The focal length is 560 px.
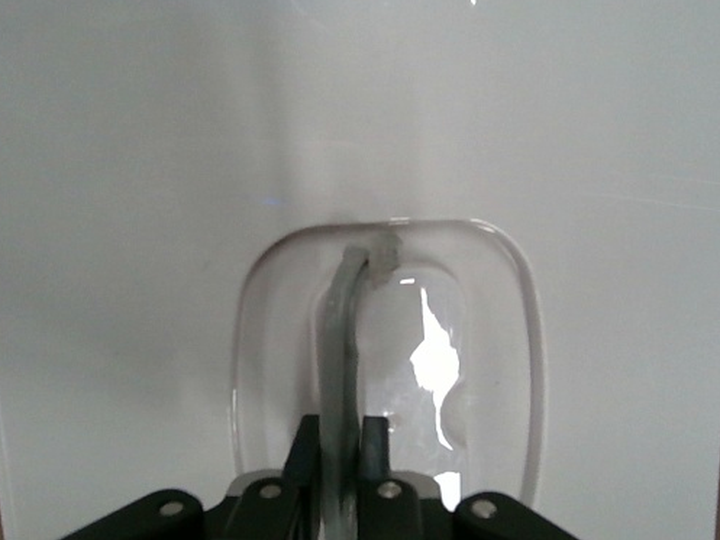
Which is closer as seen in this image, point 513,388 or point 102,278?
point 102,278

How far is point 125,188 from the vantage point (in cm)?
15.5

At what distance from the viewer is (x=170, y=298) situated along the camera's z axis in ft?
0.532

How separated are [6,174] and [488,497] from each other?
0.145 meters

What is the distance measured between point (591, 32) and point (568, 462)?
138 mm

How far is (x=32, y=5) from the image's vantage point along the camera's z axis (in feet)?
0.473

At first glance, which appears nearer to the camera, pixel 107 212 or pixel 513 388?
pixel 107 212

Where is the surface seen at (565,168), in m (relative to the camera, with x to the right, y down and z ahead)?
(0.063, -0.031, 0.169)

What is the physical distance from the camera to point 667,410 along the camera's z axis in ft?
0.618

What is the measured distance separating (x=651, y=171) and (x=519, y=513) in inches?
4.64

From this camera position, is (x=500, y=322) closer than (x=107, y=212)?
No

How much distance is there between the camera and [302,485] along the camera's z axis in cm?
12.8

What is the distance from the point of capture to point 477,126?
0.537 ft

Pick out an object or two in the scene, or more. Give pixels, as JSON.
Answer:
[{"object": "clear handle", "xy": [345, 323]}]

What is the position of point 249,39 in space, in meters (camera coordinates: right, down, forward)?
(-0.030, -0.063, 0.152)

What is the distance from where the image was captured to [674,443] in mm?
191

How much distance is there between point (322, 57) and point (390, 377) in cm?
9.7

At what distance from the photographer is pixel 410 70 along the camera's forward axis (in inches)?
6.24
